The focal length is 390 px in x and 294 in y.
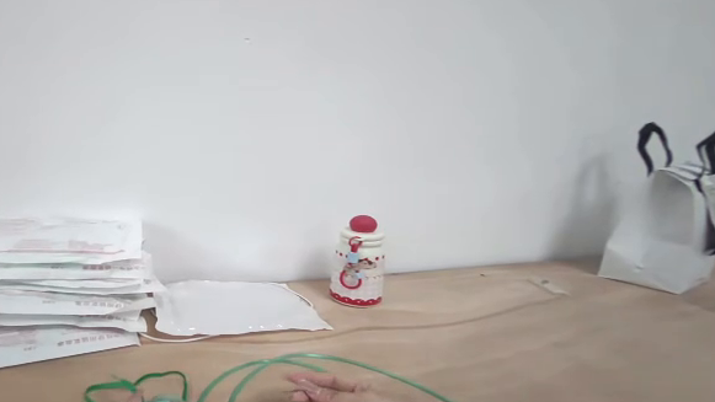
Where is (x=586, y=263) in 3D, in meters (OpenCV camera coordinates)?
(0.407, 0.162, 1.024)

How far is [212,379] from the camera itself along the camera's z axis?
0.418 metres

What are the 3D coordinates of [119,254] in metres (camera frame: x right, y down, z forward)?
(-0.287, 0.092, 0.425)

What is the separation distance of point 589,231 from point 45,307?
40.87 inches

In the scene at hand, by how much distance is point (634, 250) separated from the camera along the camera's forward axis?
92.3 cm

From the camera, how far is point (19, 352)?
356 mm

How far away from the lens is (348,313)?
641 millimetres

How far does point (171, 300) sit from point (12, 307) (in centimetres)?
22.8

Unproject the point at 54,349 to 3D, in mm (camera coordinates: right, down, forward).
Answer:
(-352, 248, 381)

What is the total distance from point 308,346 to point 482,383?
0.193 m

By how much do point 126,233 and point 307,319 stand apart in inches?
12.27

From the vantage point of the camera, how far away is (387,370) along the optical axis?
0.521 m

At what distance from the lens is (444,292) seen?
76.9 cm

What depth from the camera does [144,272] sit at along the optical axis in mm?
461

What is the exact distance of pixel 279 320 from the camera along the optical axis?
0.566m

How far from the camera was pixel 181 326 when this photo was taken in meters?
0.475
